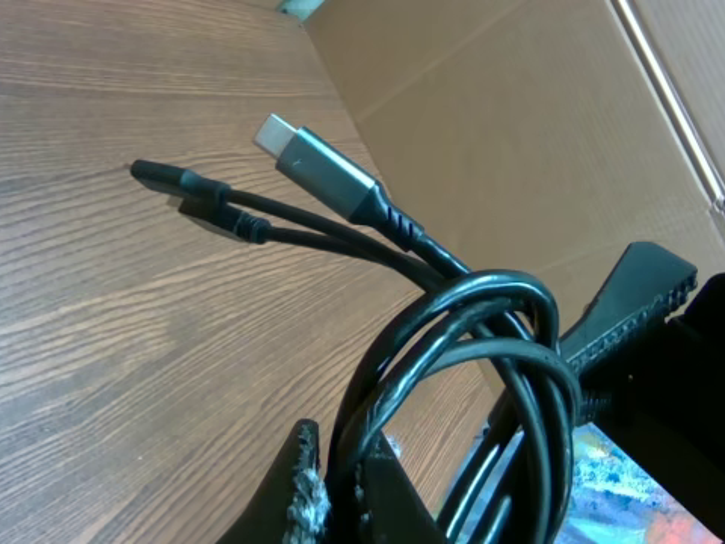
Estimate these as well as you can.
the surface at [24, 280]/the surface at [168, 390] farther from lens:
surface at [168, 390]
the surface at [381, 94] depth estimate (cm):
86.4
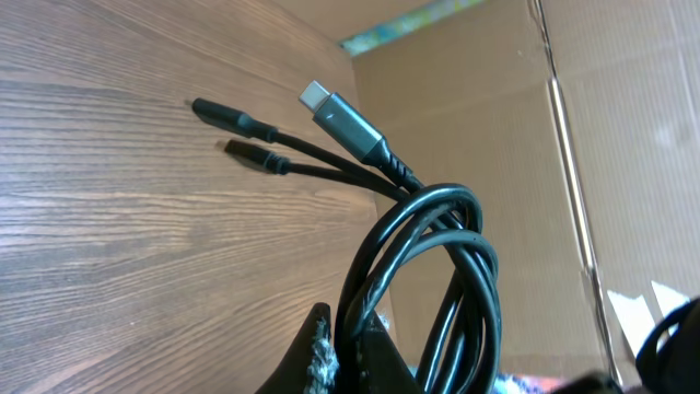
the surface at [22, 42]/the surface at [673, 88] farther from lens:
surface at [673, 88]
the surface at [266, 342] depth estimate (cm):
52.8
